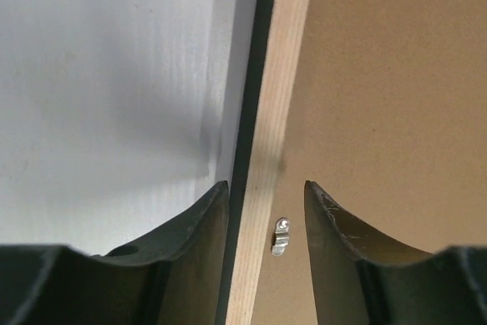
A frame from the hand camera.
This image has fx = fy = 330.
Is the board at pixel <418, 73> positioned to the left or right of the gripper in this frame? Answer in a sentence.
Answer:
Relative to the end effector, the board at pixel <418, 73> falls on the right.
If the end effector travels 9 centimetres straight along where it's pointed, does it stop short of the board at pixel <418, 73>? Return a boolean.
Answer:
False
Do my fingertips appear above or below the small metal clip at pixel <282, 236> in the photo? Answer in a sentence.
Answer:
The fingertips appear above the small metal clip at pixel <282, 236> in the photo.
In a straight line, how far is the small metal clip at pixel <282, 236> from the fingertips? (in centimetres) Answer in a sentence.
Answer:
The Euclidean distance from the gripper fingertips to the small metal clip at pixel <282, 236> is 4.7 centimetres.
